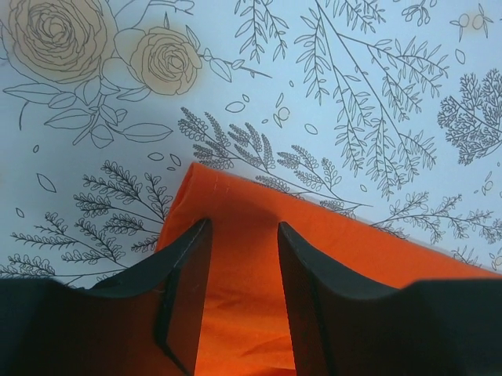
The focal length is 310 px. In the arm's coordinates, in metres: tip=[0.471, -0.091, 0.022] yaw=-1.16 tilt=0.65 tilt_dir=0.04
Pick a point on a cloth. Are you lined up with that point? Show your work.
Cloth: pixel (245, 334)
Spot straight below the gripper: (239, 223)
Error right in the picture ≈ 0.003 m
Error up in the picture ≈ -0.068 m
Picture right, in the arm's axes = (cos(yaw), sin(yaw)) = (cos(-1.16), sin(-1.16)) = (0.399, -0.917)
Picture up, in the arm's axes = (-sin(yaw), cos(yaw)) = (0.917, 0.399)
Move = error right × picture right + error up × picture up = 0.003 × (0.399, -0.917) + (-0.068) × (0.917, 0.399) = (-0.061, -0.030) m
Goal = tip + move = (0.471, -0.091) + (-0.061, -0.030) = (0.410, -0.121) m
Distance to move = √((-0.061)² + (-0.030)²) = 0.068 m
Lined up (within 0.02 m)? 0.068 ≥ 0.02, so no
